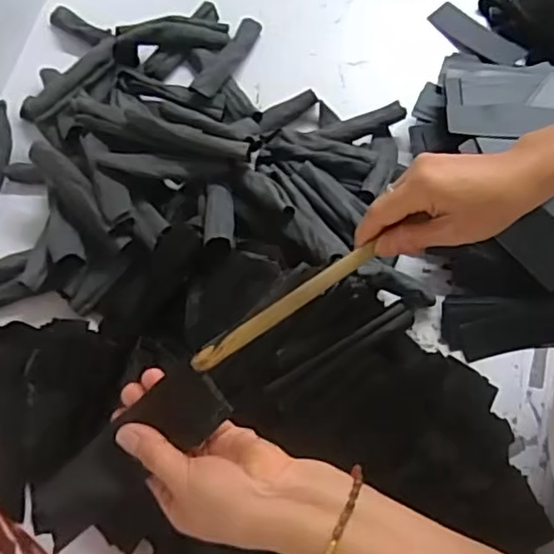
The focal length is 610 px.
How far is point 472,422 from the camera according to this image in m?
0.578

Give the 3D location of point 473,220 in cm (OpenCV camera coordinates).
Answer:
(14.4, -4.1, 42.1)

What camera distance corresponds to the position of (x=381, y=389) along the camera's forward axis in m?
0.560

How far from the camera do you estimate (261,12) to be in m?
0.877

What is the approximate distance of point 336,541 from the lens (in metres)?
0.361

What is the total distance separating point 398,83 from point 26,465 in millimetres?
679

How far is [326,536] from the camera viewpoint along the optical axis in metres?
0.364

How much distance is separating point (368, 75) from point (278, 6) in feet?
0.550

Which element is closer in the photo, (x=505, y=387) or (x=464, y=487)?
(x=464, y=487)

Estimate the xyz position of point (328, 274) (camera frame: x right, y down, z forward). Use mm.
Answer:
(41, -3, 448)

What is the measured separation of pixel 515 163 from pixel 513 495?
354 mm

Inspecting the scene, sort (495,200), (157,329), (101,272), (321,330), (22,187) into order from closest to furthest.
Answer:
(495,200) → (321,330) → (157,329) → (101,272) → (22,187)

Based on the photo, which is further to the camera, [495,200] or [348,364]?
[348,364]

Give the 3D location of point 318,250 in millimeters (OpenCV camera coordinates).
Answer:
(49, -29, 654)

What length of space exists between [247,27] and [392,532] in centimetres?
72.3

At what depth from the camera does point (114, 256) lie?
2.495 feet

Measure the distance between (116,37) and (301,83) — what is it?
253mm

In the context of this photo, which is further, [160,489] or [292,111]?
[292,111]

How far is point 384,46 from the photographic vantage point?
85.6cm

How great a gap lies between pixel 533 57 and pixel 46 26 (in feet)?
2.322

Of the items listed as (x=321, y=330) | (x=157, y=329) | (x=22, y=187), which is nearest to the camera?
(x=321, y=330)

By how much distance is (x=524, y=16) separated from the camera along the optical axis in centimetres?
82.8

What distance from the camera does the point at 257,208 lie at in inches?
28.35
